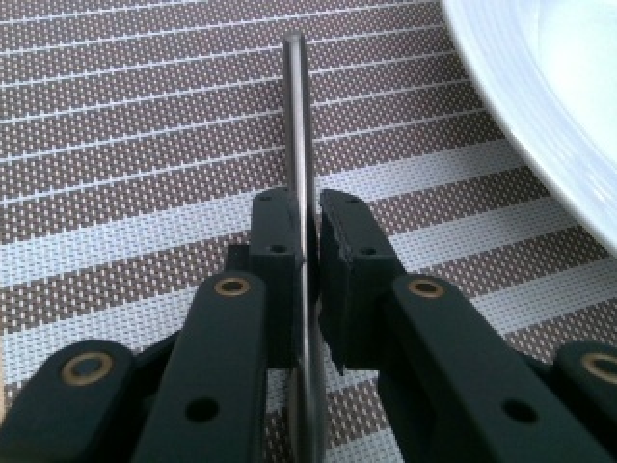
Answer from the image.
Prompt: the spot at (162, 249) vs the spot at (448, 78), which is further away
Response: spot at (448, 78)

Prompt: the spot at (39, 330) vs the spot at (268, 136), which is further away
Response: spot at (268, 136)

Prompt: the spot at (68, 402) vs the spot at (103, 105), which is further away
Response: spot at (103, 105)

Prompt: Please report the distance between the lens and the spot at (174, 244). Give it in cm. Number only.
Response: 10.8

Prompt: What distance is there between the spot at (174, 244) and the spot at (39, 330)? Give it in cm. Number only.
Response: 3.7

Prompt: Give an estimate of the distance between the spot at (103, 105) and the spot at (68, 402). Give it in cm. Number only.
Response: 9.6

